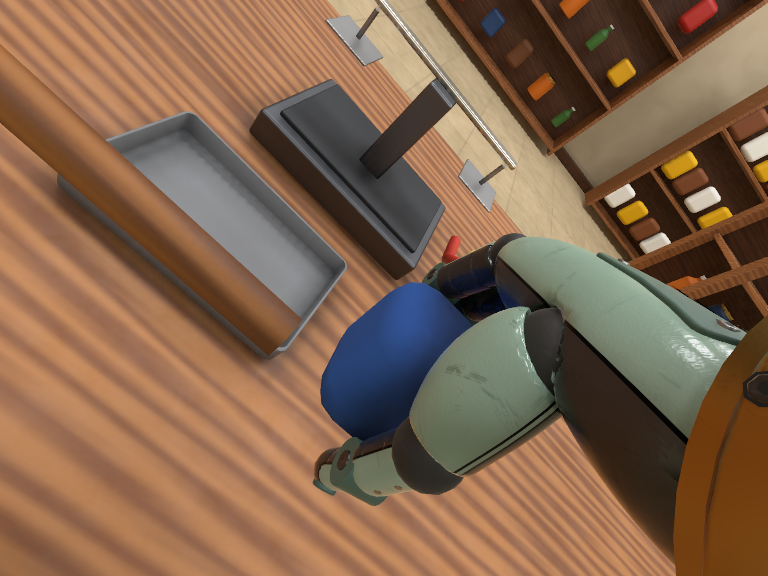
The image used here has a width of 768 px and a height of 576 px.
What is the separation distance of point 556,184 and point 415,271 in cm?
461.0

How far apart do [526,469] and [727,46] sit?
5690 mm

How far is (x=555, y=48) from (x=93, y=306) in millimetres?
5262

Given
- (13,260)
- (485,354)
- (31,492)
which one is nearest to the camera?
(485,354)

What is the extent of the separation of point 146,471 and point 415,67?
3498mm

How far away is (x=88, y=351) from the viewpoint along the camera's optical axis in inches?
10.33

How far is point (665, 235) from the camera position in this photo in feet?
15.594

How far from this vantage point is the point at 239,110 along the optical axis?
0.459 meters

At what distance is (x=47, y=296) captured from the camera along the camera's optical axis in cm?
26.1

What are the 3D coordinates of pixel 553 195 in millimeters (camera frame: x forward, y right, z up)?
(4225, 1884, 1028)

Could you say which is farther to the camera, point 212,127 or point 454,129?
point 454,129

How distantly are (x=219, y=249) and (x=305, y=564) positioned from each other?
281 millimetres

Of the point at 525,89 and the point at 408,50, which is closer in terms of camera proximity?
the point at 408,50

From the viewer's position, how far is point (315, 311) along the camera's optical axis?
36.7 centimetres

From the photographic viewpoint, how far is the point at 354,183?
46.5cm

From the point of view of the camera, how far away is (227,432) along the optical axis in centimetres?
29.8

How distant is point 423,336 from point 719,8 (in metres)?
5.482

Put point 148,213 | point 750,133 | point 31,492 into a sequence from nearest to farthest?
point 148,213 < point 31,492 < point 750,133

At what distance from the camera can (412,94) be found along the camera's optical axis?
2.851 m

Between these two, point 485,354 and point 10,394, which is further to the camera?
point 10,394

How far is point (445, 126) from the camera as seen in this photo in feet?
9.869

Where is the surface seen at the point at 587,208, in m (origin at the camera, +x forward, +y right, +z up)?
(5.055, 2.707, 1.057)

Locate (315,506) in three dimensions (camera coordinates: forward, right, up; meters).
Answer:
(0.317, -0.057, -0.182)
